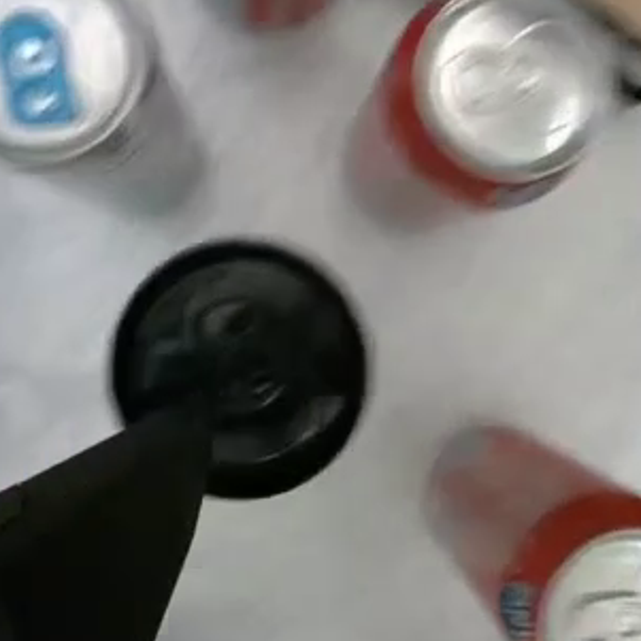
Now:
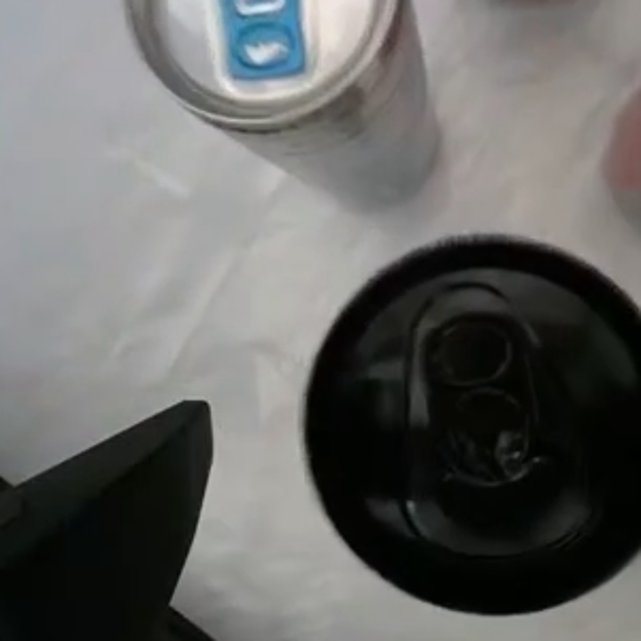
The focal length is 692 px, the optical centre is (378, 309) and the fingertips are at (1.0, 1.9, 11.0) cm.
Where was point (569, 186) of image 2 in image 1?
[317, 183]
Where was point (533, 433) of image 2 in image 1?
[278, 370]
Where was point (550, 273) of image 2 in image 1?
[278, 259]
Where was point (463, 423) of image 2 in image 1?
[227, 371]
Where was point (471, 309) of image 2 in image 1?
[224, 295]
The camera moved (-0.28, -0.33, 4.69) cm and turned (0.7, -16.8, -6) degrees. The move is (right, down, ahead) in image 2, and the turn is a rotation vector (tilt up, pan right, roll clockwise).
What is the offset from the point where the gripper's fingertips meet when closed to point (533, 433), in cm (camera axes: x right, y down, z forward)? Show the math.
Match in image 1: (278, 370)
Lens distortion: small
With the camera's turn undone = (278, 370) rotated by (-0.7, 16.8, 6) degrees = (476, 378)
Parallax in x = 476 - 533 = -57 px
Pixels from centre = 476 - 378 = 98 px
Depth = (focal length * move right - pixels from centre * move ahead) / parallax = (692 * (-0.28) - 98 * 4.69) / (-57) = (-193.76 - 459.62) / (-57) = -653.38 / (-57) = 11.5 cm
Right of the camera = (x - centre x) * depth / focal length = (533 - 378) * 11.5 / 692 = 2.6 cm
Down from the camera = (y - centre y) * depth / focal length = (433 - 309) * 11.5 / 692 = 2.1 cm
Offset = (right, down, depth) - fingertips = (2.6, 2.1, 11.5) - (1.0, 1.9, 11.0) = (1.6, 0.2, 0.5) cm
Between the fingers? yes
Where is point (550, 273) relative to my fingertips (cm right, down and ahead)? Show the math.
Match in image 1: (278, 259)
Lens distortion: small
With the camera's turn undone = (278, 259) rotated by (-0.7, 16.8, 6) degrees = (487, 268)
Parallax in x = 487 - 550 = -63 px
Pixels from centre = 487 - 378 = 109 px
Depth = (focal length * move right - pixels from centre * move ahead) / parallax = (692 * (-0.28) - 109 * 4.69) / (-63) = (-193.76 - 511.21) / (-63) = -704.97 / (-63) = 11.2 cm
Right of the camera = (x - centre x) * depth / focal length = (550 - 378) * 11.2 / 692 = 2.8 cm
Down from the camera = (y - centre y) * depth / focal length = (273 - 309) * 11.2 / 692 = -0.6 cm
Offset = (right, down, depth) - fingertips = (2.8, -0.6, 11.2) - (1.0, 1.9, 11.0) = (1.8, -2.5, 0.2) cm
Between the fingers? no
